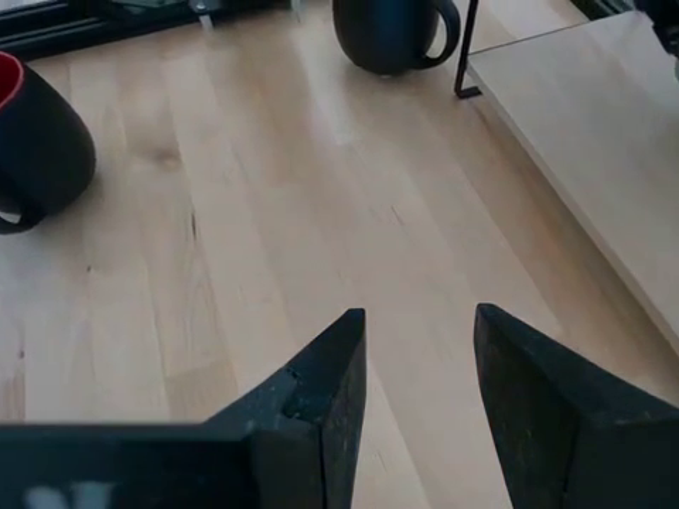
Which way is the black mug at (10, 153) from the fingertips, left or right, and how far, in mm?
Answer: left: 272 mm
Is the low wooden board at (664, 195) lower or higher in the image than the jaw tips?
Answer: higher
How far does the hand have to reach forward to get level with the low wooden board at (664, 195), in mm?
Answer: 249 mm
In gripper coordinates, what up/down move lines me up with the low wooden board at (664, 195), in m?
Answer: down: 0.024 m
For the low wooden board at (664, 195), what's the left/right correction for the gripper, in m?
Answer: right: 0.208 m
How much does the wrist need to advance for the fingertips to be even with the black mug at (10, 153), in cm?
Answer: 23.2 cm
